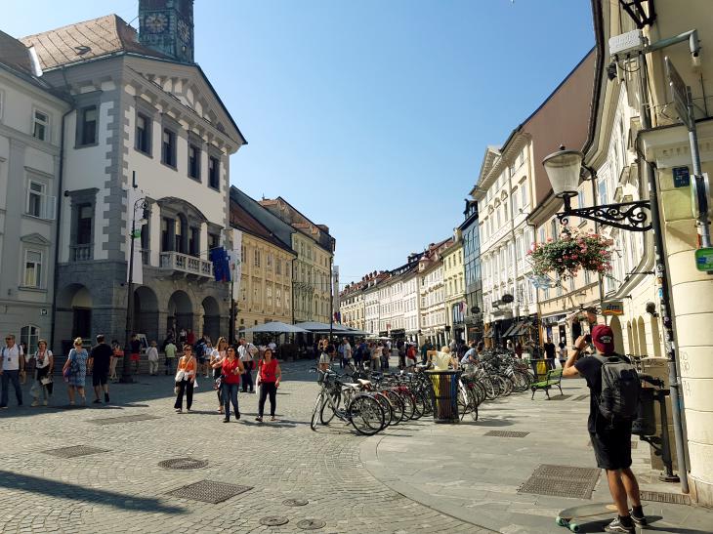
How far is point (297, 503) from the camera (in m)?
6.164
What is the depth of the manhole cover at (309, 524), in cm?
543.0
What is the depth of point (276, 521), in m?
5.541
